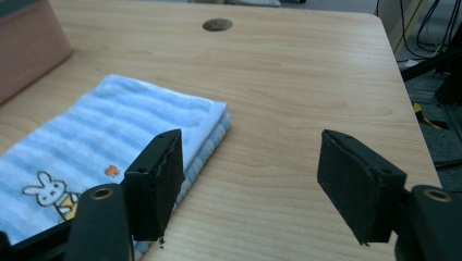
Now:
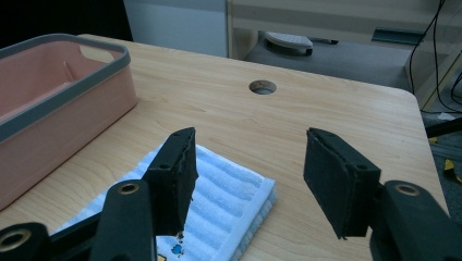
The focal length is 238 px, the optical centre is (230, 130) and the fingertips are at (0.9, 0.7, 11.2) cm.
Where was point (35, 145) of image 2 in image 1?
out of view
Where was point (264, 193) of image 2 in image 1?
[214, 116]
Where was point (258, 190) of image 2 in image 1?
[208, 115]
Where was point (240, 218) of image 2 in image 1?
[186, 145]
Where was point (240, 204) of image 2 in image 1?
[187, 132]
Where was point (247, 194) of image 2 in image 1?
[195, 120]
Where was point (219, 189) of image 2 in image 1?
[164, 122]
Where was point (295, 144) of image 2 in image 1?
[253, 72]
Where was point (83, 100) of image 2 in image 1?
out of view
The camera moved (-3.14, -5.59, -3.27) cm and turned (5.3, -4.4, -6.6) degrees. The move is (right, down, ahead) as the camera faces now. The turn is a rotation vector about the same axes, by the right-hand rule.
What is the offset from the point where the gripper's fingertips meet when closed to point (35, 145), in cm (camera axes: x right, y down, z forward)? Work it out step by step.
Same point in image 1: out of view, so can't triangulate
Depth by eye ≈ 25.5 cm
Right of the camera ≈ -21.2 cm
Down from the camera ≈ 1.6 cm
Offset = (right, down, depth) − fingertips = (-21.2, 1.6, 25.5) − (0.9, 0.7, 11.2) = (-22.1, 0.9, 14.3) cm
Between the fingers? no
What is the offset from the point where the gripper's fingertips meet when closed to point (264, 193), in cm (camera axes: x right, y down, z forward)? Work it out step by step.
Same point in image 1: (214, 116)
Lens distortion: small
With the camera's turn undone = (214, 116) rotated by (-5.3, 4.4, 6.6) degrees = (233, 137)
Shift in y = 137 − 193 = -56 px
Pixels from centre = 137 − 130 = 7 px
Depth = (focal length × move down − pixels from centre × move ahead) / shift = (238 × (-5.59) − 7 × (-3.27)) / (-56) = (-1330.42 − (-22.89)) / (-56) = -1307.53 / (-56) = 23.3 cm
Right of the camera = (x − centre x) × depth / focal length = (264 − 230) × 23.3 / 238 = 3.3 cm
Down from the camera = (y − centre y) × depth / focal length = (193 − 130) × 23.3 / 238 = 6.2 cm
Offset = (right, down, depth) − fingertips = (3.3, 6.2, 23.3) − (0.9, 0.7, 11.2) = (2.4, 5.5, 12.1) cm
Between the fingers? no
